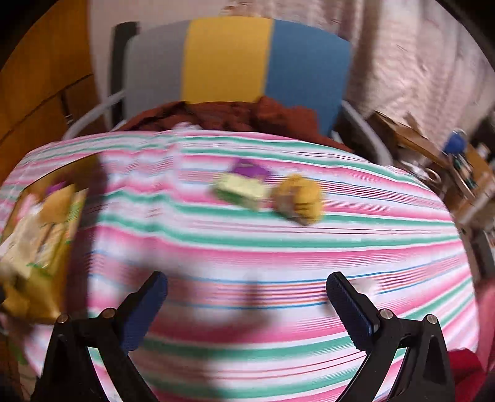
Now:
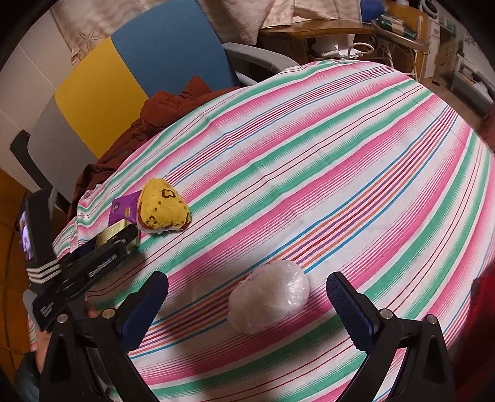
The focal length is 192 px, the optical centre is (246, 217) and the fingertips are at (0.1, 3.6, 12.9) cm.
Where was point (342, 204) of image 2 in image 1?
[393, 271]
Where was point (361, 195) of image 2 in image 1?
[402, 272]
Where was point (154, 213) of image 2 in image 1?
[312, 203]
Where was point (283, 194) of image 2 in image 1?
[370, 246]
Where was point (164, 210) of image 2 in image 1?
[316, 206]
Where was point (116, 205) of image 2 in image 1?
[245, 164]
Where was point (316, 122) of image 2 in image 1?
[397, 216]
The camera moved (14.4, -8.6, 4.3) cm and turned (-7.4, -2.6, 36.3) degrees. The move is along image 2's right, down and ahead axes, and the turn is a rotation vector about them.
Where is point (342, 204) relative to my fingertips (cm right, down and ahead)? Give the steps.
Same point in image 1: (393, 271)
Lens distortion: too large to triangulate
Estimated depth ≈ 16.8 cm
Right of the camera ≈ 9.3 cm
Down from the camera ≈ -1.3 cm
From the fingertips = (right, down, depth) - fingertips = (9.3, -1.3, 16.8) - (0.1, 3.6, 12.9) = (9.2, -4.9, 3.9) cm
Is that point where the fingertips would close? no
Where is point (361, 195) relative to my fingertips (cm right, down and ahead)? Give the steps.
Same point in image 1: (402, 272)
Lens distortion: too large to triangulate
Estimated depth ≈ 16.5 cm
Right of the camera ≈ 11.5 cm
Down from the camera ≈ -2.2 cm
From the fingertips = (right, down, depth) - fingertips = (11.5, -2.2, 16.5) - (0.1, 3.6, 12.9) = (11.4, -5.8, 3.6) cm
Is that point where the fingertips would close? no
